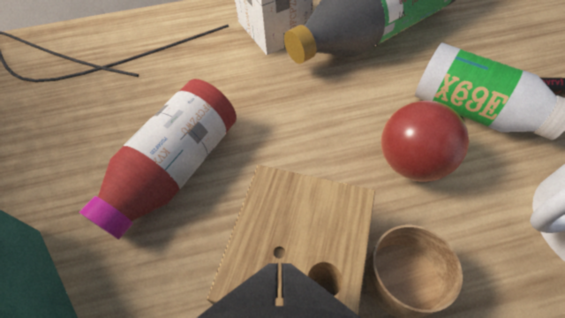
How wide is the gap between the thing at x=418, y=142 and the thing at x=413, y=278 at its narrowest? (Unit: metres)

0.039

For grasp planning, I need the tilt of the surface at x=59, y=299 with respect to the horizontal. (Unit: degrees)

90

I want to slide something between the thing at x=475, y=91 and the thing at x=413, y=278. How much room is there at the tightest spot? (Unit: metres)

0.116

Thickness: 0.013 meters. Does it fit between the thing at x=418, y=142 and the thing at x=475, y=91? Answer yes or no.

Yes

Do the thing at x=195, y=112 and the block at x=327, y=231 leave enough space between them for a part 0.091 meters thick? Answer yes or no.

No

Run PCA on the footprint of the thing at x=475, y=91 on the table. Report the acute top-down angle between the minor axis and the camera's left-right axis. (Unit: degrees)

51

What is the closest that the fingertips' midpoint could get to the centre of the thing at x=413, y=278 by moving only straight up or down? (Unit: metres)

0.074

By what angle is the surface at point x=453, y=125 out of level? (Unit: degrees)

24

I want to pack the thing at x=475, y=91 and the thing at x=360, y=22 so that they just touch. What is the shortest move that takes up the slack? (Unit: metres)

0.045

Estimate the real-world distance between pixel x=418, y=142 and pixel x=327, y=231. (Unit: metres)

0.082

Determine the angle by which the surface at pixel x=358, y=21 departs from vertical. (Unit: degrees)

30

